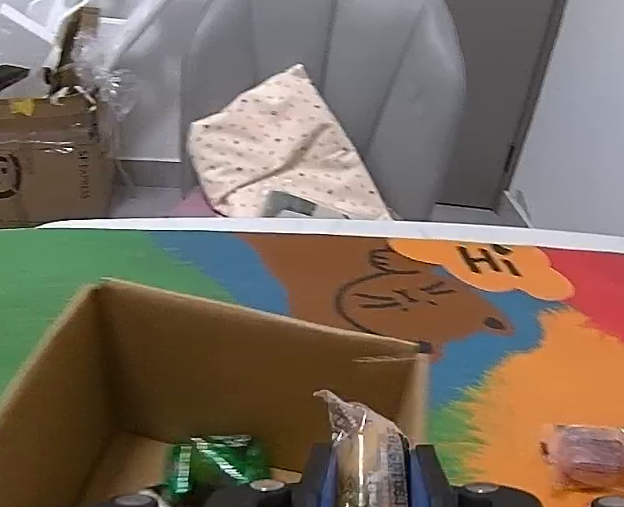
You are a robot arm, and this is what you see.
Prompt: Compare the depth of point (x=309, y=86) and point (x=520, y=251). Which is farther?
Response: Point (x=309, y=86) is the more distant one.

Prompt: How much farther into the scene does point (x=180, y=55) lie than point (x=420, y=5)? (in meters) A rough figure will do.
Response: About 0.81 m further away.

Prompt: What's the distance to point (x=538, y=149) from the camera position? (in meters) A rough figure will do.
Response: Around 2.00 m.

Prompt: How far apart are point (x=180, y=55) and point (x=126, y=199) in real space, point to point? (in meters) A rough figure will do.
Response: Just about 0.48 m.

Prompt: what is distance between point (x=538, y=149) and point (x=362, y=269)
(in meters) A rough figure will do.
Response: That's roughly 1.71 m.

